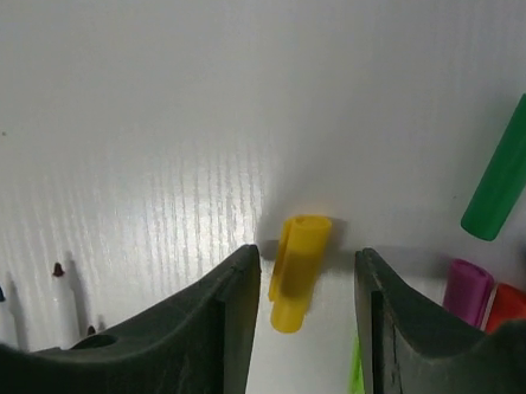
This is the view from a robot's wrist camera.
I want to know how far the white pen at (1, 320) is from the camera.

17.3 centimeters

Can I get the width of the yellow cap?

1.4 centimeters

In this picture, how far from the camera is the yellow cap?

14.3 centimeters

